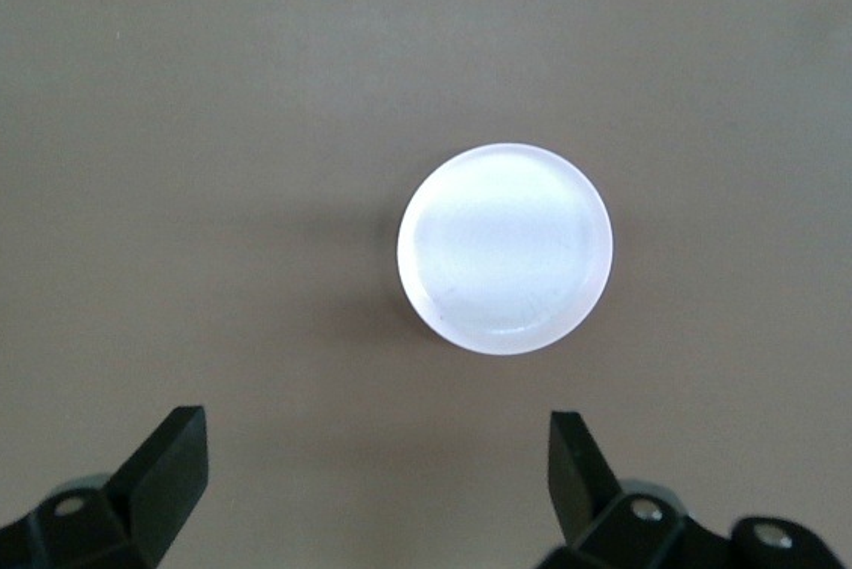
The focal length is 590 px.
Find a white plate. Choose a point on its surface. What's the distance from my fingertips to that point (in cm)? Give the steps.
Where the fingertips would meet: at (382, 424), depth ≈ 16.4 cm
White plate: at (505, 231), depth ≈ 51.6 cm
Ahead = object depth - fingertip depth = 51.6 - 16.4 = 35.2 cm
Right of the fingertips ≈ 8.5 cm
Down from the fingertips ≈ -4.3 cm
Straight-line distance = sqrt(ahead^2 + right^2 + down^2) = sqrt(35.2^2 + 8.5^2 + (-4.3)^2) = 36.5 cm
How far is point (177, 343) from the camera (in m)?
0.53
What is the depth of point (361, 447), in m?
0.55
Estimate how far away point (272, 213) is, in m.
0.51
